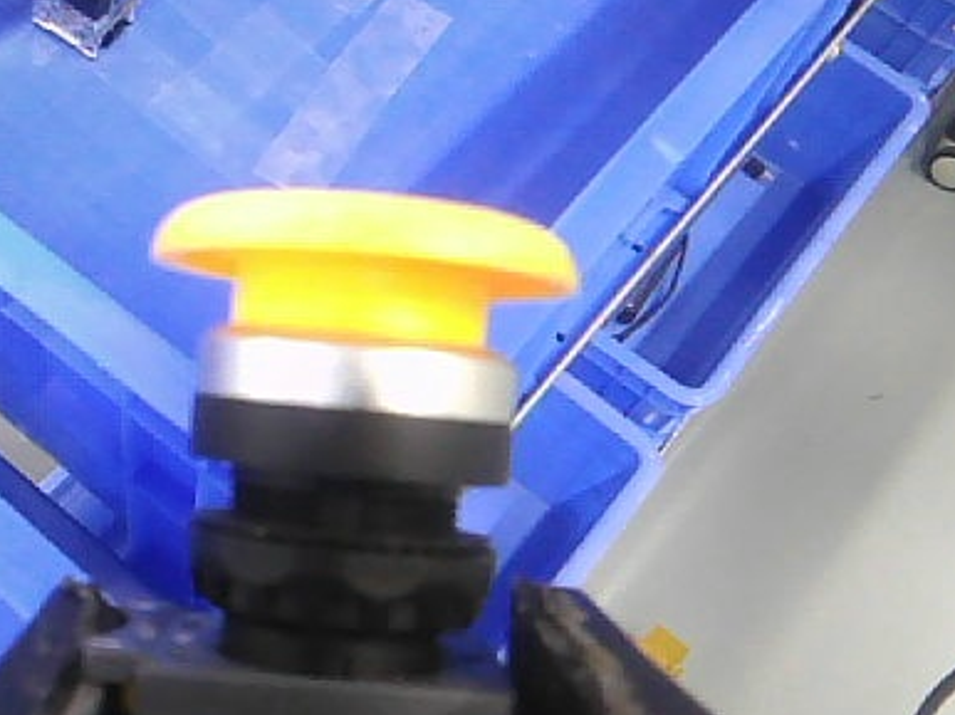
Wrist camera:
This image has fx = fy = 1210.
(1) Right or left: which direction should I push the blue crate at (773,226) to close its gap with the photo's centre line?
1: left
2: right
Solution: 1
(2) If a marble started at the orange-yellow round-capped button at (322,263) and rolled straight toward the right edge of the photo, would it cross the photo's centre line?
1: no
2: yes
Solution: 2
